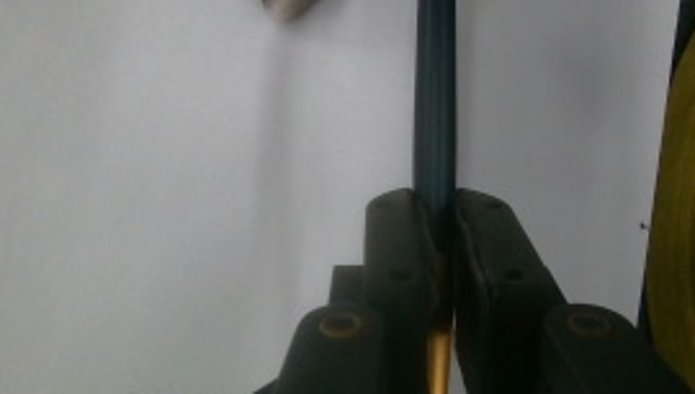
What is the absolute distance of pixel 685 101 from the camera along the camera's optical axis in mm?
231

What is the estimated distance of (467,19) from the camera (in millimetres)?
163

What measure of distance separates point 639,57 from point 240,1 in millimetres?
120

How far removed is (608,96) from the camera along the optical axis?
16.2cm

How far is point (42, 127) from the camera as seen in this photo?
15.5 centimetres

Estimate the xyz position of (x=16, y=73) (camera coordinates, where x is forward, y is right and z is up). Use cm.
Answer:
(15.6, -9.0, 3.4)

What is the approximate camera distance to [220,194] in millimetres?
155

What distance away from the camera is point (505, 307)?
0.069m

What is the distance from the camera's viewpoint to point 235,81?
6.24 inches

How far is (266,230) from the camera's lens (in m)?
0.154

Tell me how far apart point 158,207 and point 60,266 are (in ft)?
0.096

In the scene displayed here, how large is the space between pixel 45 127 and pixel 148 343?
0.212ft

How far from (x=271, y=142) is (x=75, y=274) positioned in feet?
0.203

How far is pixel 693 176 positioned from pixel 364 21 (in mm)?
157

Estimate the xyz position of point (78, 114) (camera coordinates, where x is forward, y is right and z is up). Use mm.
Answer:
(156, -73, 22)

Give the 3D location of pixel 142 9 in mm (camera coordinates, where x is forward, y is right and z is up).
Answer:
(160, -57, 53)

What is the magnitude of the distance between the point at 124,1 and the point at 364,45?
0.068m

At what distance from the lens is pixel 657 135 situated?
16.1 cm
